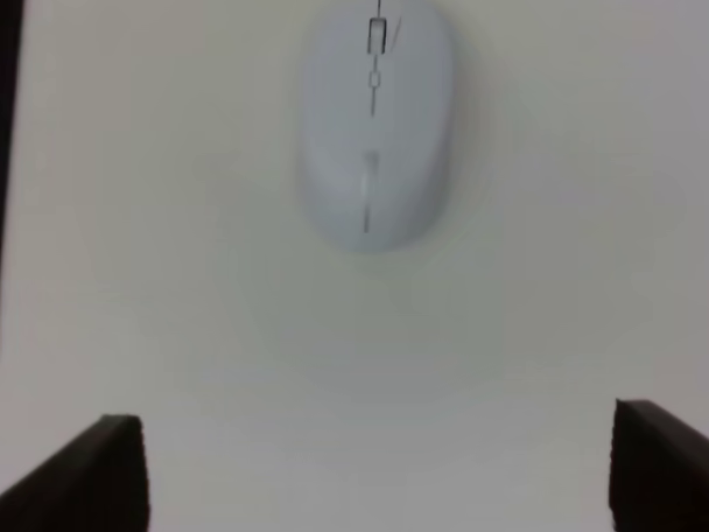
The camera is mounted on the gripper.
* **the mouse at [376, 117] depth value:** 272 millimetres.
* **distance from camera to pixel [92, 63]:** 298 millimetres.
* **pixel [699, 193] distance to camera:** 292 millimetres.
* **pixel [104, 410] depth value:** 295 millimetres.
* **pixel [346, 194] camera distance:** 278 millimetres.
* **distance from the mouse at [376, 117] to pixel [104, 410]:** 162 millimetres.
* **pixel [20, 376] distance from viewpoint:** 294 millimetres.
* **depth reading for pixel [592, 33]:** 295 millimetres.
